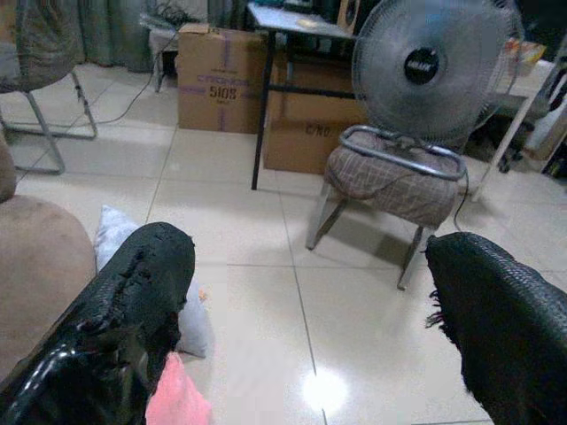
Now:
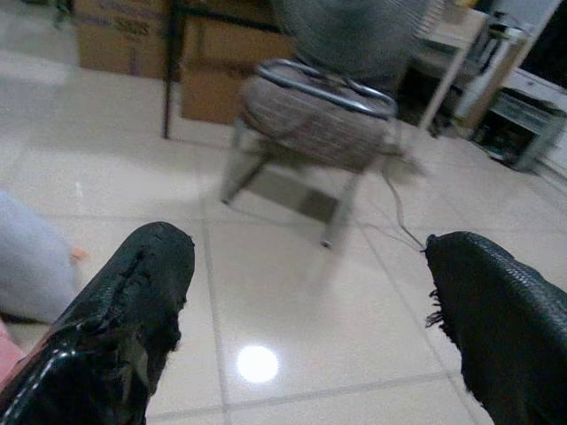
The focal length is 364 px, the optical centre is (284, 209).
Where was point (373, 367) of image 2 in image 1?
[452, 406]
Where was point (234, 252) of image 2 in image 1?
[321, 295]
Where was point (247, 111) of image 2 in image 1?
[333, 177]
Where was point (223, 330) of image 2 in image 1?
[319, 365]
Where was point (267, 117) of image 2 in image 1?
[350, 182]
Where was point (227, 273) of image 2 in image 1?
[317, 314]
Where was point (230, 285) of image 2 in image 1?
[321, 325]
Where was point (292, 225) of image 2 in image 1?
[370, 269]
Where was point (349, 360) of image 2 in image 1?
[430, 398]
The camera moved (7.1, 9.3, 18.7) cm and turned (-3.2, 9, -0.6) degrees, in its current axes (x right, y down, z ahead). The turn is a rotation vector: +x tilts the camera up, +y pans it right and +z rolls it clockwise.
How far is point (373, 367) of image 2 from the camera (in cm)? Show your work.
In image 1: (452, 406)
Lens distortion: small
Without the rotation = (452, 406) rotated by (3.2, -9, 0.6) degrees = (382, 372)
Parallax in x = 382 - 373 = 9 px, too small to triangulate
Estimated depth ≈ 83.9 cm
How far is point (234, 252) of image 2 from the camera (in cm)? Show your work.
In image 1: (321, 295)
Lens distortion: small
Without the rotation = (321, 295) rotated by (3.2, -9, 0.6) degrees = (263, 274)
Parallax in x = 263 - 234 = 29 px
Pixels from centre = 263 - 284 = -21 px
Depth = (focal length × move right - pixels from centre × move ahead) / parallax = (364 × 7.1 - (-21) × 18.7) / 29 = (2584.4 - (-392.7)) / 29 = 2977.1 / 29 = 102.7 cm
